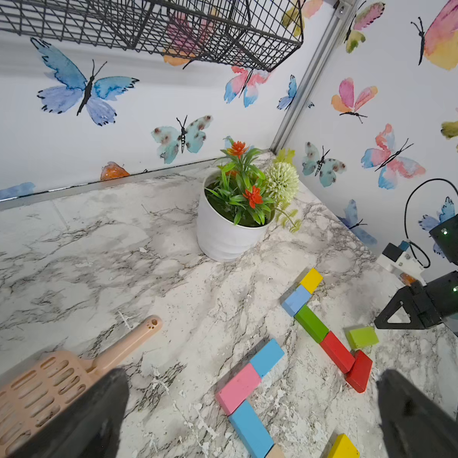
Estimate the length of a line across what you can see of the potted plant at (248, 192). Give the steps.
Real size ≈ 15.3 cm
Edge pixels: (248, 147), (248, 249)
Apparent size = 249 − 147 = 102 px
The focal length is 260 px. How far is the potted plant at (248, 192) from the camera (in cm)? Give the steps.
Distance = focal length × real size / apparent size = 260 × 15.3 / 102 = 39.0 cm
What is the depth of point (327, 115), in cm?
75.1
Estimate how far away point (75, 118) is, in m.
0.402
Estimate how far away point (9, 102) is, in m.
0.334
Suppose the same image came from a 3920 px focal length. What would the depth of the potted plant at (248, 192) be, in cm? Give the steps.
Distance = focal length × real size / apparent size = 3920 × 15.3 / 102 = 588.0 cm
